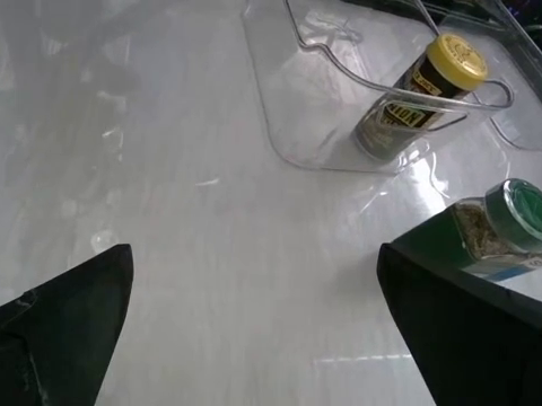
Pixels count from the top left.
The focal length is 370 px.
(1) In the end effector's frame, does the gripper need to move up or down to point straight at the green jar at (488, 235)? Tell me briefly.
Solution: You'd move down.
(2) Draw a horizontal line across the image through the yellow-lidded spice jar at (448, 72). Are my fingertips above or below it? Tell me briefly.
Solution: The fingertips appear below the yellow-lidded spice jar at (448, 72) in the image.
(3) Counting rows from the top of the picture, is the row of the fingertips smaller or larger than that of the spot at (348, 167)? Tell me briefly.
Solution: The row number is larger for the fingertips.
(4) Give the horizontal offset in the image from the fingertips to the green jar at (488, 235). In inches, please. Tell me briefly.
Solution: Just about 5.8 inches to the right.
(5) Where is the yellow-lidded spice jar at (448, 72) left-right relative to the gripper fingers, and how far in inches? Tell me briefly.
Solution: 6.0 inches to the right or so.
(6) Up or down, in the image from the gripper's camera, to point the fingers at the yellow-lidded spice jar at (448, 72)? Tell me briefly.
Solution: Up in the wrist-cam view.
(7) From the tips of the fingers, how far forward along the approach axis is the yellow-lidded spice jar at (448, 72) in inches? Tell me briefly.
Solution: Approx. 7.4 inches.
